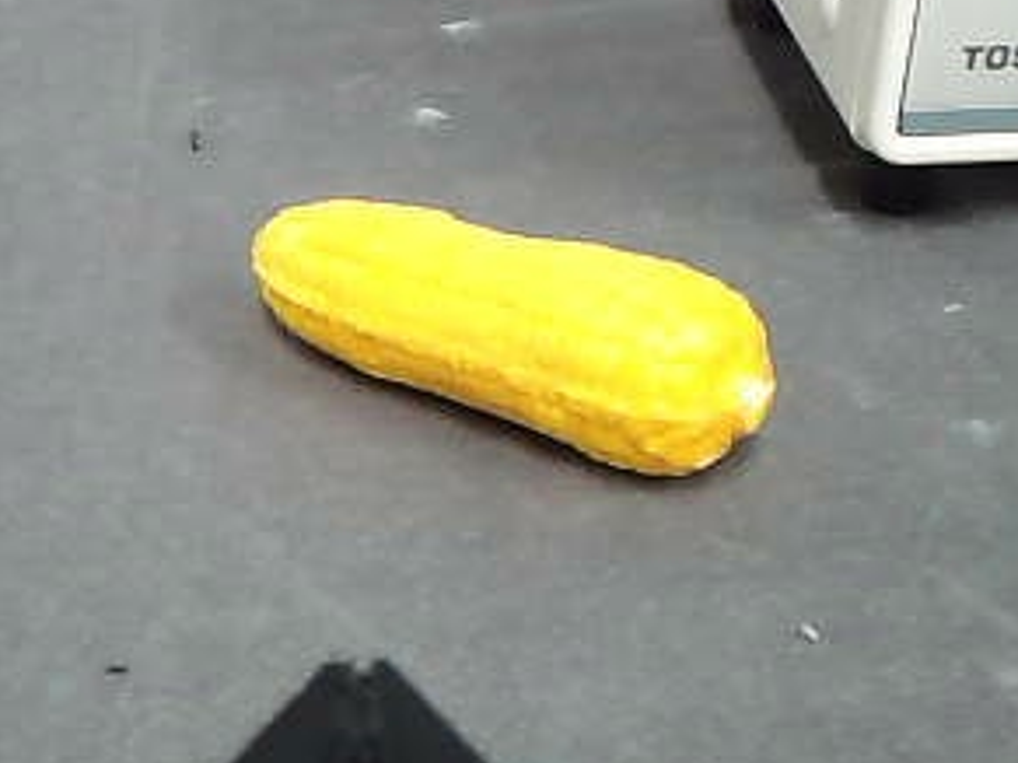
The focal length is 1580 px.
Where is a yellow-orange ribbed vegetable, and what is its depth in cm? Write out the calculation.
Location: (627, 355)
Opposite edges: (484, 406), (539, 240)
Span in the image = √((539 − 484)² + (406 − 240)²) = 175 px
True span ≈ 3.9 cm
Distance from the camera = focal length × true span ÷ span in the image = 1580 × 3.9 ÷ 175 = 35.2 cm
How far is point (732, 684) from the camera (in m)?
0.296
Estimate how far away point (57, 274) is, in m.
0.441
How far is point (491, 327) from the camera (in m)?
0.345
